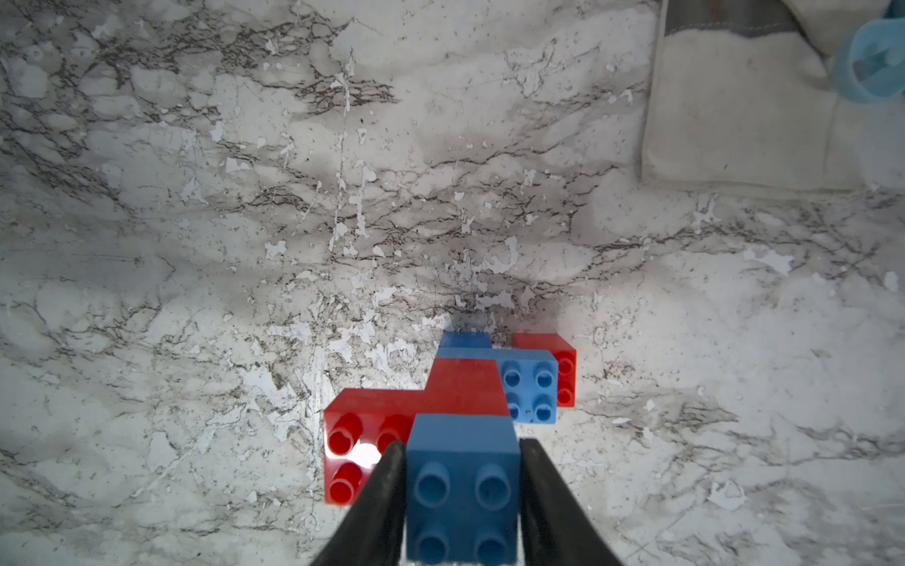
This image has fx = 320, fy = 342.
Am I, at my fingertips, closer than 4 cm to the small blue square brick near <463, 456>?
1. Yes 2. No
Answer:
1. Yes
